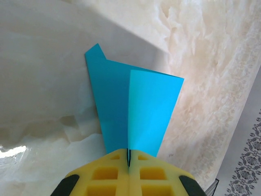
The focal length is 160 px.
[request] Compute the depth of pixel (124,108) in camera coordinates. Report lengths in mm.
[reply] 102
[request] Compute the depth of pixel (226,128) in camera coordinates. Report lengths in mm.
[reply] 442
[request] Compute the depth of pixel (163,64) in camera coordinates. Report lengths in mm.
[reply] 155
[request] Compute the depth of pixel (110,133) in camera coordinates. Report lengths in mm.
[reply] 112
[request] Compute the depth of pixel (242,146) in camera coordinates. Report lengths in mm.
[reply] 593
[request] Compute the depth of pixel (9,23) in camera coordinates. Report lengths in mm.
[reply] 70
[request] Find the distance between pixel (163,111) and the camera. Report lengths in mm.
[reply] 132
